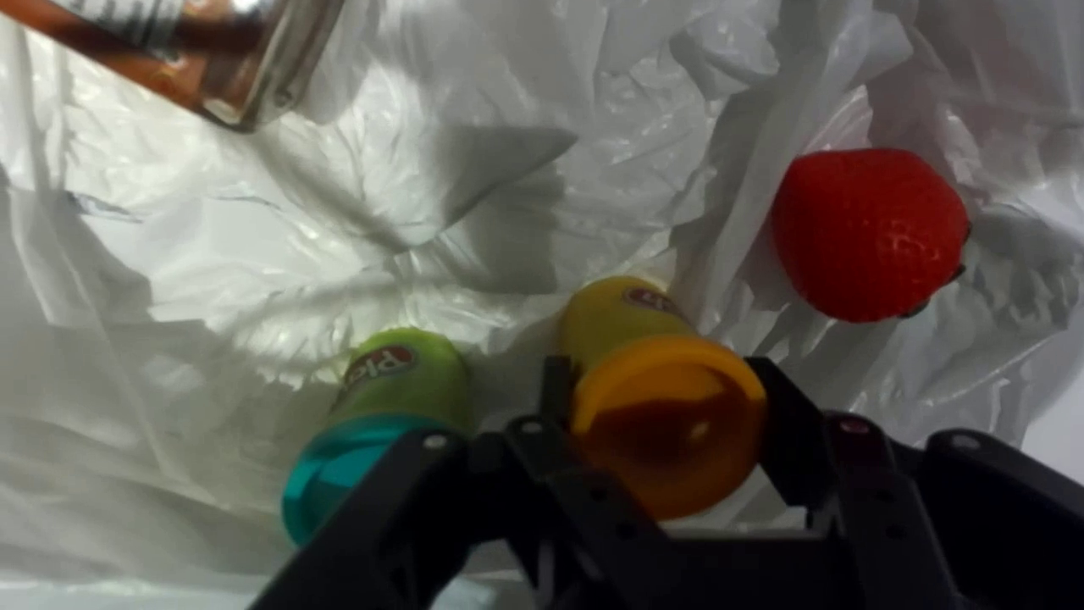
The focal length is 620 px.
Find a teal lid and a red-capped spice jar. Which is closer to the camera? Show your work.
Teal lid: at (344, 451), depth ~ 14.4 cm
Red-capped spice jar: at (223, 53), depth ~ 11.2 cm
Comparison: 11.2 < 14.4
Closer: red-capped spice jar
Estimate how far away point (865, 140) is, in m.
0.170
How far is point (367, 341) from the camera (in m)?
0.184
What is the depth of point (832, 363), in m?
0.180
